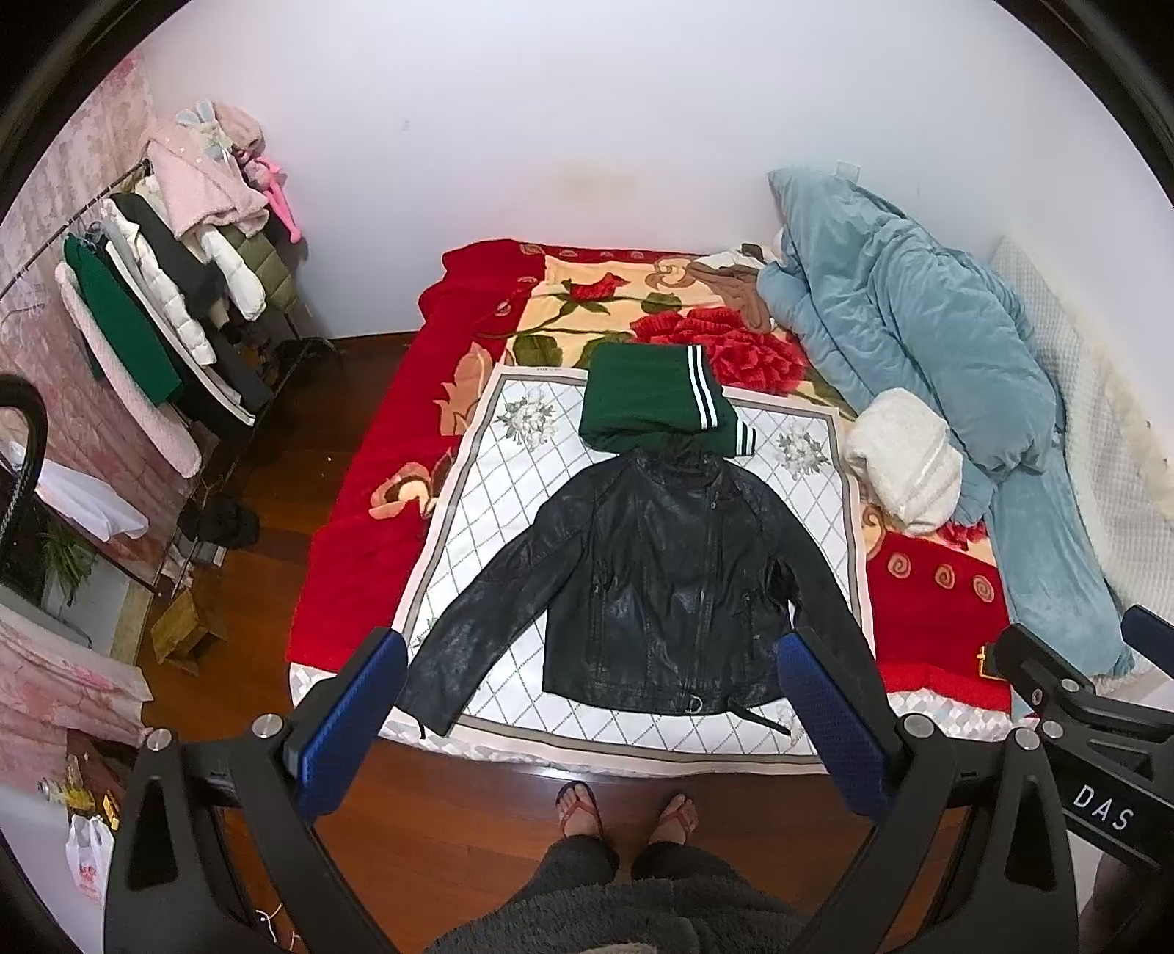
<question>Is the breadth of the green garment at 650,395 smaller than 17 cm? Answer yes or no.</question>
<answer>no</answer>
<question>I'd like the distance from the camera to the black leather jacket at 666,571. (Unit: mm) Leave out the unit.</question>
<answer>740</answer>
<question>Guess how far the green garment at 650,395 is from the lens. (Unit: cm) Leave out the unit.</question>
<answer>85.5</answer>
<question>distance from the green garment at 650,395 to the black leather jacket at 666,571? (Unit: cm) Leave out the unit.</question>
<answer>34.2</answer>
